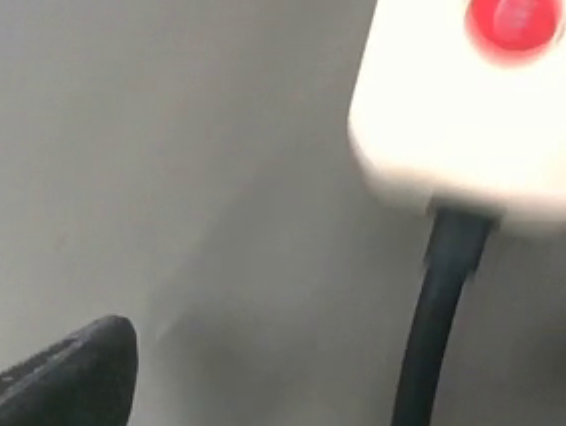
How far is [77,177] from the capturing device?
0.543 ft

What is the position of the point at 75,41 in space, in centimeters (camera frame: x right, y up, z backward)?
(-4.2, 3.5, -16.9)

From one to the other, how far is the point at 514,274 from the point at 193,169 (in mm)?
67

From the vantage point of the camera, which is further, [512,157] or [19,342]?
[19,342]

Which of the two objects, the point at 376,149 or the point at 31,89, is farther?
the point at 31,89

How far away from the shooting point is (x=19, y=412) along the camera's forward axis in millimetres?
104

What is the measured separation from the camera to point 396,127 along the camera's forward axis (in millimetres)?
127

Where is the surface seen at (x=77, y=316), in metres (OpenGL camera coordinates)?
(-0.040, -0.021, -0.162)

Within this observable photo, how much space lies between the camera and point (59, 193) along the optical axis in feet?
0.544

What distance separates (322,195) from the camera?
0.155 metres

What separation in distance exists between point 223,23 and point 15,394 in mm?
87

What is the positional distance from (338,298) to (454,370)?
0.086 ft

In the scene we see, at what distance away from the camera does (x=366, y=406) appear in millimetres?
149

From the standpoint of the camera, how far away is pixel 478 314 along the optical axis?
147 millimetres

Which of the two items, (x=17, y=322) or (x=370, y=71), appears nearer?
(x=370, y=71)

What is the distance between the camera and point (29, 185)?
16.7 cm

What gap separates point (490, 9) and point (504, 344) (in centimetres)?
6.2

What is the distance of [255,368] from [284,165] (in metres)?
0.040

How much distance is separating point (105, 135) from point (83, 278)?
29 mm

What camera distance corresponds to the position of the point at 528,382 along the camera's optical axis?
0.144m

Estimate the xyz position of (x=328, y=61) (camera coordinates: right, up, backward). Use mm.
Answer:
(9, 30, -158)
